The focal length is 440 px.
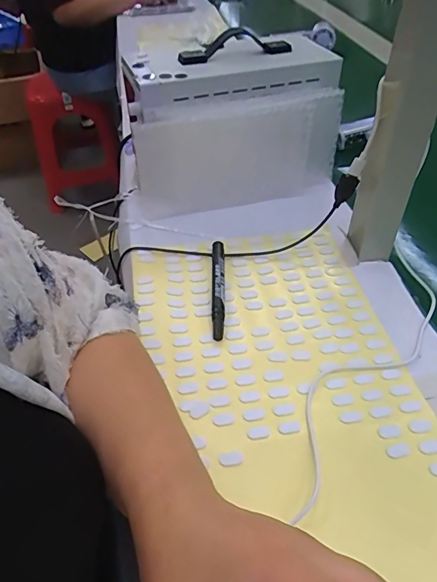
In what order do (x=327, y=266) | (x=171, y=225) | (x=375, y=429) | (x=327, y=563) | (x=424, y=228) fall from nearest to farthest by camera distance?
(x=327, y=563)
(x=375, y=429)
(x=327, y=266)
(x=171, y=225)
(x=424, y=228)

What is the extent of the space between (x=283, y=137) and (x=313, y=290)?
0.21m

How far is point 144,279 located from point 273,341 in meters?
0.16

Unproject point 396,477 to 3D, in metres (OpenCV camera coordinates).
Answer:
(0.132, 0.138, 0.328)

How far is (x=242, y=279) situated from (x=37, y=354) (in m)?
0.25

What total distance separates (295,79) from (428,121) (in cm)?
21.0

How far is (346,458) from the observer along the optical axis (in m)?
0.34

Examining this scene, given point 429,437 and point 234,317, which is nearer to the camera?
point 429,437

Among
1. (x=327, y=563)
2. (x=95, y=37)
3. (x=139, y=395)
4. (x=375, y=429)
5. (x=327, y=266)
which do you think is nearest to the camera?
(x=327, y=563)

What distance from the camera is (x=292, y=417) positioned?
363mm

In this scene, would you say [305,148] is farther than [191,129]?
Yes

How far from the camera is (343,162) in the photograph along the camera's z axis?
28.06 inches

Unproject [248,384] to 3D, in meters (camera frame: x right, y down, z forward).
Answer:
(0.026, 0.082, 0.388)

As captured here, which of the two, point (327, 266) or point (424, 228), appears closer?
point (327, 266)

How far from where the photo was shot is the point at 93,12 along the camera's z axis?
1.35 meters

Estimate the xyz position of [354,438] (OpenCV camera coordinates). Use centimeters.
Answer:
(10.7, 11.6, 35.0)

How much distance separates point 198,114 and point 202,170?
6.8cm

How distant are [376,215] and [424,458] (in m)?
0.31

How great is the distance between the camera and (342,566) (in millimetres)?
184

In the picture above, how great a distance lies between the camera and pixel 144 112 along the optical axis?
1.690 feet

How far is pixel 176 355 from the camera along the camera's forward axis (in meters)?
0.41

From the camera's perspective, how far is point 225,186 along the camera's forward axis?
22.76 inches

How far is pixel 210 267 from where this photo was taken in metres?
0.50
